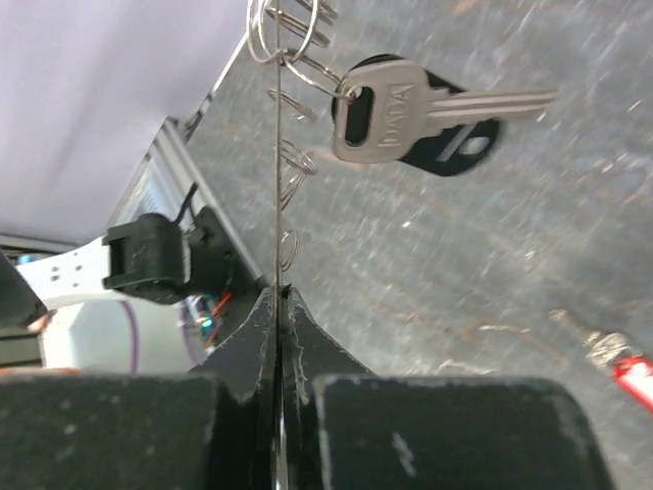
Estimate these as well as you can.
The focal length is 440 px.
1. Estimate the real-world distance between the surface at x=441, y=362 and the surface at x=243, y=205. In centimetres, please. Format: JSON
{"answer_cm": 30.5}
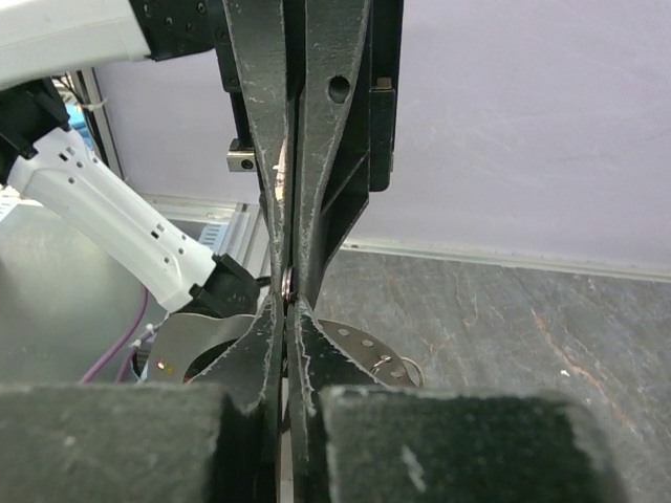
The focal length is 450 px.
2. Estimate the real-world distance between the surface at x=517, y=244 and the surface at x=63, y=139. In centimetres, please. Format: JSON
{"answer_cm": 69.2}
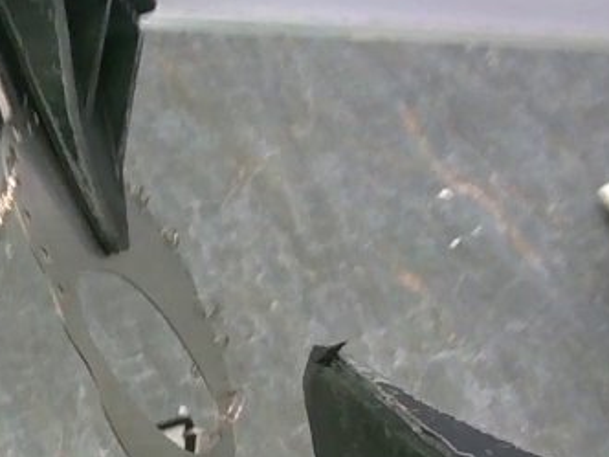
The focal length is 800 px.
3. Estimate the real-world distance between the surface at x=116, y=83 and the surface at x=4, y=439. In centimetres, please. Format: JSON
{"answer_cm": 29.1}
